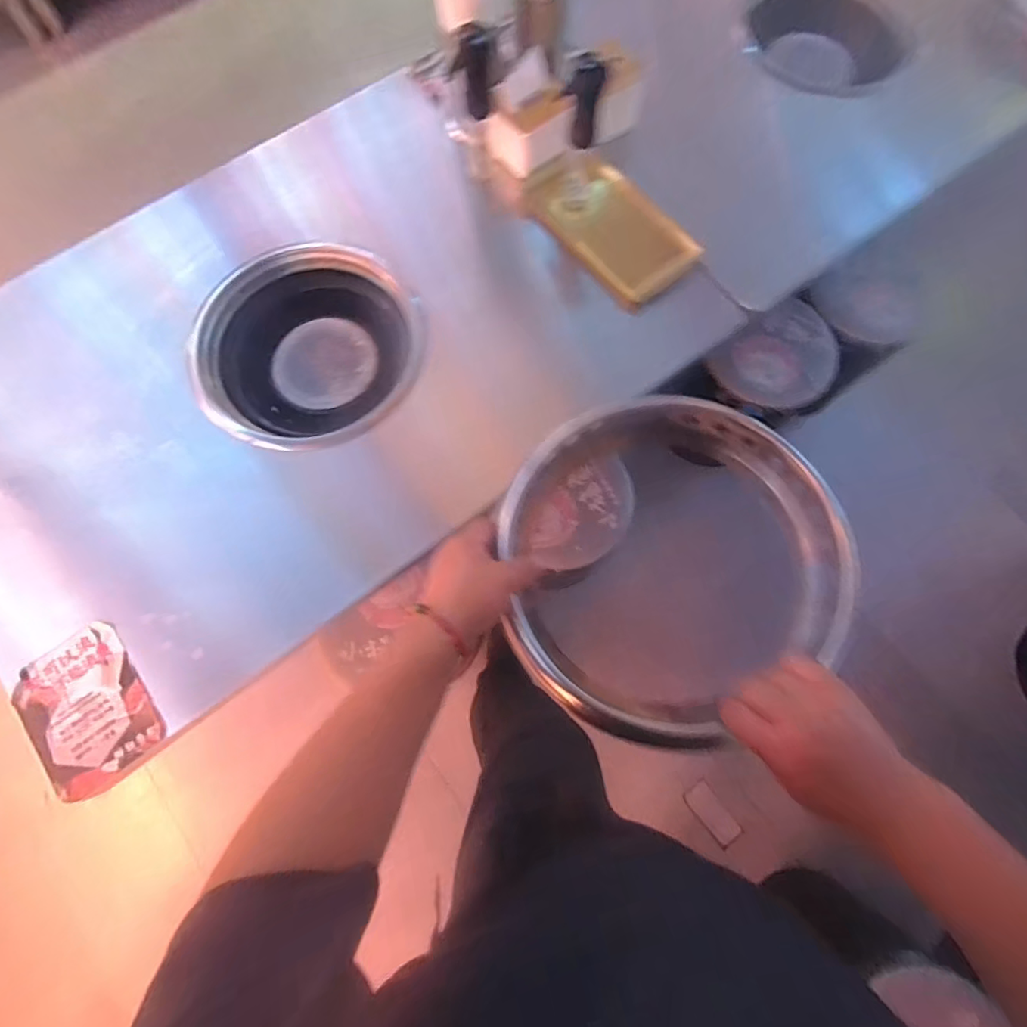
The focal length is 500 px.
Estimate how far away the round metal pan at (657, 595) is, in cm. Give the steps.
Opposite edges: (497, 553), (856, 553)
True size: about 34.4 cm
Size in the image = 856 - 497 = 359 px
Distance = focal length * true size / size in the image = 500 * 34.4 / 359 = 47.9 cm
